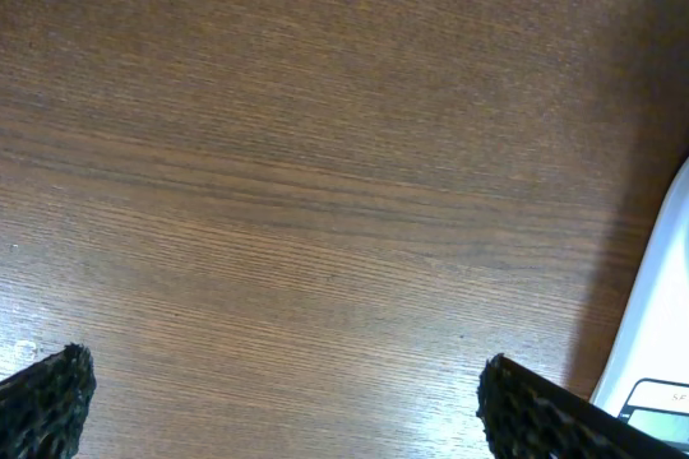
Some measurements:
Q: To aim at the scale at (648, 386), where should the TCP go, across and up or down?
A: 184 millimetres right; 94 millimetres down
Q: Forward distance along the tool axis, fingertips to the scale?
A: 85 millimetres
